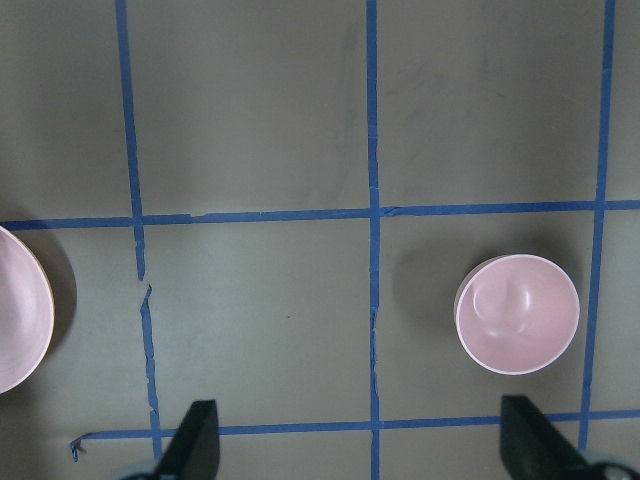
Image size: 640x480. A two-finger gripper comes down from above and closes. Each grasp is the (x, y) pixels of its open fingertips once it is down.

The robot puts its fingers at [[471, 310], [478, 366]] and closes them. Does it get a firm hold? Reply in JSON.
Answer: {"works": false, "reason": "slips"}

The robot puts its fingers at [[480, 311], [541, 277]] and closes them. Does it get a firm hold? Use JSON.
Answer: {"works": false, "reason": "too_narrow"}

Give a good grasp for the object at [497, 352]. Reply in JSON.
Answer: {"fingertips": [[461, 359], [492, 321]]}

